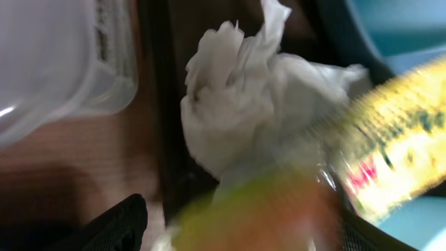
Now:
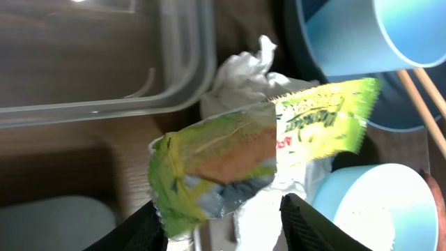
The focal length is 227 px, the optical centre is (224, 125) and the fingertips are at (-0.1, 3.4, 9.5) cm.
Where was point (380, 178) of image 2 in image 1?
out of view
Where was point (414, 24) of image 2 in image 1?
out of view
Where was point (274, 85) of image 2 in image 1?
[287, 78]
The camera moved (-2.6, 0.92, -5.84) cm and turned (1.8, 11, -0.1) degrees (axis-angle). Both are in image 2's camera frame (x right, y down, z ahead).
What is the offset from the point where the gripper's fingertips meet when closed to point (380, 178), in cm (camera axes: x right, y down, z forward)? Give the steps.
Same point in image 1: out of view, so can't triangulate
Depth by eye: about 20.1 cm
Right of the camera = (x - centre x) * depth / focal length = (380 - 224) * 20.1 / 227 = 13.8 cm
Down from the camera = (y - centre y) * depth / focal length = (178 - 125) * 20.1 / 227 = 4.7 cm
Offset = (right, down, depth) - fingertips = (13.8, 4.7, 20.1) - (-0.1, 3.4, 9.5) = (13.9, 1.3, 10.6) cm
Would the fingertips close on that exact spot? no
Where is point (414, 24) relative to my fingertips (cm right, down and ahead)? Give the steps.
Same point in image 1: out of view, so can't triangulate
Depth by eye: about 15.5 cm
Right of the camera: about 13.1 cm
Down from the camera: about -7.0 cm
Offset = (right, down, depth) - fingertips = (13.1, -7.0, 15.5) - (-0.1, 3.4, 9.5) = (13.2, -10.4, 6.0) cm
Would the fingertips close on that exact spot? no
